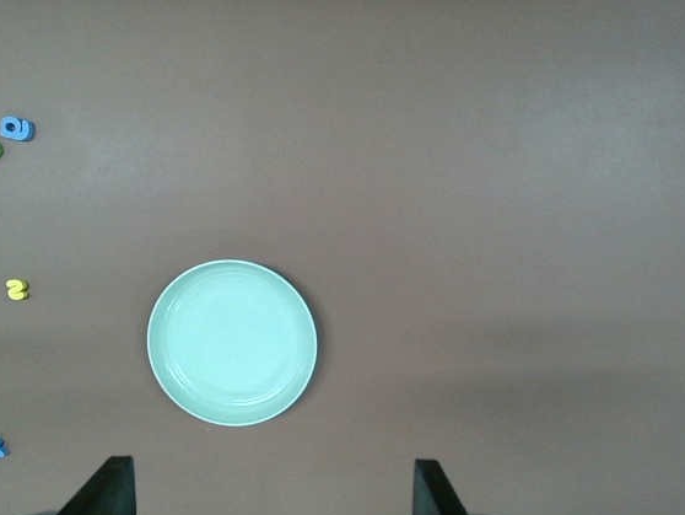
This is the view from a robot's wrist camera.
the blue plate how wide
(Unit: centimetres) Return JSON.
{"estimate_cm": 19.8}

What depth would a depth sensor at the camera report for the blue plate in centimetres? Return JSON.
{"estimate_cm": 57.4}

